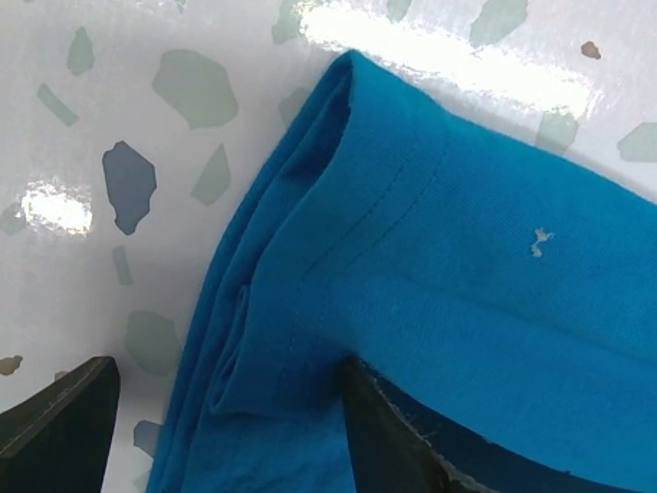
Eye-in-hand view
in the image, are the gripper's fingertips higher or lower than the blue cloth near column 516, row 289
lower
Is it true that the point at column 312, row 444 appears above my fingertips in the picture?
no
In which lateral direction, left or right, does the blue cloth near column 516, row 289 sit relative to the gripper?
right
